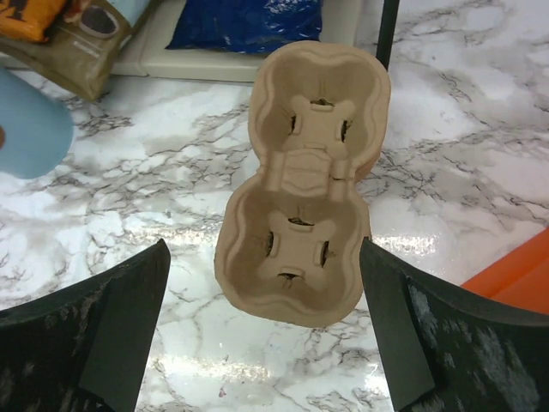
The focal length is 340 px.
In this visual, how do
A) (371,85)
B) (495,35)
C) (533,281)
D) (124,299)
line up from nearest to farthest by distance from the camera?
(124,299), (533,281), (371,85), (495,35)

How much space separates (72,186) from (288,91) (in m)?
0.28

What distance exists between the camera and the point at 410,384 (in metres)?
0.10

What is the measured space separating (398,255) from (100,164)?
336 millimetres

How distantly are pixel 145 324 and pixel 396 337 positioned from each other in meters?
0.09

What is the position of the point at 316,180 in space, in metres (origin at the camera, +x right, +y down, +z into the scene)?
(0.029, -0.020, 0.243)

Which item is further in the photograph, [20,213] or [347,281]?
[20,213]

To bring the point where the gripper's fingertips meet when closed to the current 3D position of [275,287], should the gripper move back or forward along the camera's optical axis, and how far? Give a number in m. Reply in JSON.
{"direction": "forward", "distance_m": 0.100}

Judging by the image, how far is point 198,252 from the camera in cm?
34.4

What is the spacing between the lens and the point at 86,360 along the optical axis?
85 millimetres

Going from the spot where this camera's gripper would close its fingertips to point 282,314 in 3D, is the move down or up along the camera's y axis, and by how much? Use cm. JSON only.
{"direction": "down", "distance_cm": 5.2}

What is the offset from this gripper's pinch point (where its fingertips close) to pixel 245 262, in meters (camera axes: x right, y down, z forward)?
(-0.017, 0.021, 0.104)

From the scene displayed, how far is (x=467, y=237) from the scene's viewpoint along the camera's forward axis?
0.30m

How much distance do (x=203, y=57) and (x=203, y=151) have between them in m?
0.10

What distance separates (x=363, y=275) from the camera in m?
0.15

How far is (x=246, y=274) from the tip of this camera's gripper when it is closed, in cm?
11.1

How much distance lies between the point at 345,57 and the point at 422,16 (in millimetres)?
158

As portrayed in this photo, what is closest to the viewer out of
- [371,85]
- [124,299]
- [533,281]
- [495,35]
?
[124,299]

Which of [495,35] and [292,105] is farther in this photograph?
[495,35]

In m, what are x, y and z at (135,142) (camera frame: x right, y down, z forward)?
(-0.160, -0.075, 0.381)

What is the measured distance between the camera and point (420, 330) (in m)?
0.09

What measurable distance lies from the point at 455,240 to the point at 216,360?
0.25m

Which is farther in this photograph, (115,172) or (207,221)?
(115,172)

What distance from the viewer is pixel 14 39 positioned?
37.3 centimetres

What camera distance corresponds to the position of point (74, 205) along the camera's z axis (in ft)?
1.25

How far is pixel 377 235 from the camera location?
0.32m

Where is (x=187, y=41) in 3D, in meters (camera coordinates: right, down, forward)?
(-0.093, -0.172, 0.346)
